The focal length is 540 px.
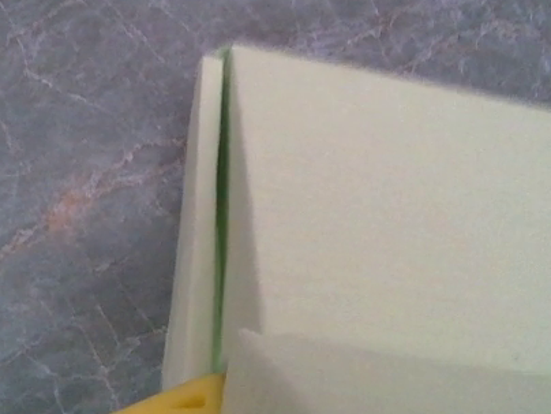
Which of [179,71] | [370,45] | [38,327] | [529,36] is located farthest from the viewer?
[529,36]

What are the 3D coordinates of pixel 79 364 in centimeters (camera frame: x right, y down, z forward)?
(-5.8, 4.7, 15.5)

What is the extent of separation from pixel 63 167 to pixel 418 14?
143mm

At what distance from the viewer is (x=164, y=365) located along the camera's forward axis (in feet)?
0.53

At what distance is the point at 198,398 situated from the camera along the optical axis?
0.08 meters

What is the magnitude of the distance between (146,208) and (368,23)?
4.23 inches

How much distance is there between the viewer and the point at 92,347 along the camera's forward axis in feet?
0.52

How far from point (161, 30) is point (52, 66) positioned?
0.04m

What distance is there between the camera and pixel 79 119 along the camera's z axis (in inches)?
6.43

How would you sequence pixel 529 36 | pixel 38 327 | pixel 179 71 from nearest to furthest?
1. pixel 38 327
2. pixel 179 71
3. pixel 529 36

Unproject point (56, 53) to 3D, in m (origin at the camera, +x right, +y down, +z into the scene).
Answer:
(-0.070, -0.049, 0.163)

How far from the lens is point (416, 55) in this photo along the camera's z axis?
0.677 feet

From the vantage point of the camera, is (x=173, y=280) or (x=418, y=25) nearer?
(x=173, y=280)

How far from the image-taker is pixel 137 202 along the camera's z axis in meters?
0.17

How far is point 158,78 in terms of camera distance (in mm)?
173

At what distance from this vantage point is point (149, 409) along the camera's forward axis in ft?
0.24

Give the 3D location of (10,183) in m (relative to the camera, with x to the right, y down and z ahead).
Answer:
(-0.080, -0.007, 0.154)

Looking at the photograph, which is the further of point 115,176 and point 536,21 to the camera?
point 536,21

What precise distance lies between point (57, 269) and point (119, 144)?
0.141 feet

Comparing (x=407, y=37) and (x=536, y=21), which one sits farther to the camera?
(x=536, y=21)

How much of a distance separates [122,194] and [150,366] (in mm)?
53

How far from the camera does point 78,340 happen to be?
0.512ft

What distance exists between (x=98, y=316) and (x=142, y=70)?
0.260 feet
